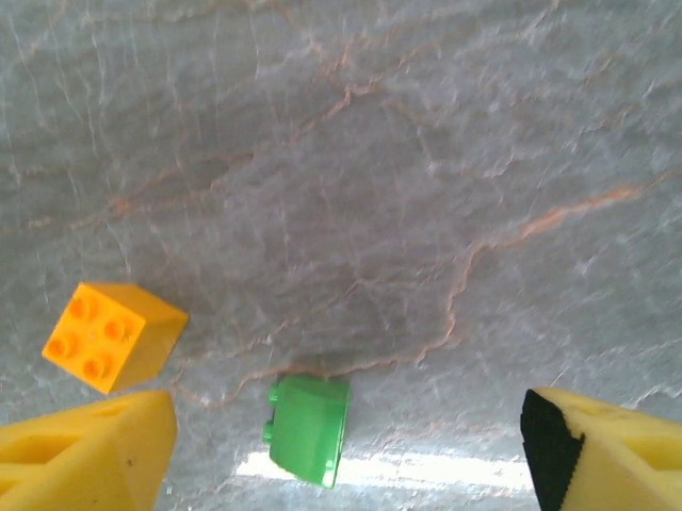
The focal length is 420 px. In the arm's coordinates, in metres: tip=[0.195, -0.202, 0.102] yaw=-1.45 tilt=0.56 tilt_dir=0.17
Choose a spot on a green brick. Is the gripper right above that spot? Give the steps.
Green brick: at (309, 426)
Going straight down, the gripper lands at: (350, 357)
Gap right in the picture: about -0.016 m
Gap up in the picture: about -0.022 m
Picture right, in the arm's axes = (cos(yaw), sin(yaw)) = (cos(-1.45), sin(-1.45)) = (0.121, -0.993)
Picture up, in the arm's axes = (-sin(yaw), cos(yaw)) = (0.993, 0.121)
Move = gap right * picture right + gap up * picture up = -0.016 * (0.121, -0.993) + (-0.022) * (0.993, 0.121) = (-0.024, 0.013) m
Target = tip + move = (0.195, -0.202) + (-0.024, 0.013) = (0.171, -0.189) m
Length of the move = sqrt((-0.024)^2 + 0.013^2) = 0.027 m
Lined up (within 0.02 m)? 0.027 >= 0.02, so no
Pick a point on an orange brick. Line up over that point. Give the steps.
Orange brick: at (112, 335)
Going straight down, the gripper lands at: (350, 357)
Gap right in the picture: about -0.088 m
Gap up in the picture: about 0.013 m
Picture right, in the arm's axes = (cos(yaw), sin(yaw)) = (cos(-1.45), sin(-1.45)) = (0.121, -0.993)
Picture up, in the arm's axes = (-sin(yaw), cos(yaw)) = (0.993, 0.121)
Move = gap right * picture right + gap up * picture up = -0.088 * (0.121, -0.993) + 0.013 * (0.993, 0.121) = (0.002, 0.089) m
Target = tip + move = (0.195, -0.202) + (0.002, 0.089) = (0.197, -0.113) m
Length of the move = sqrt(0.002^2 + 0.089^2) = 0.089 m
Lined up before moving (within 0.02 m)? 0.089 >= 0.02, so no
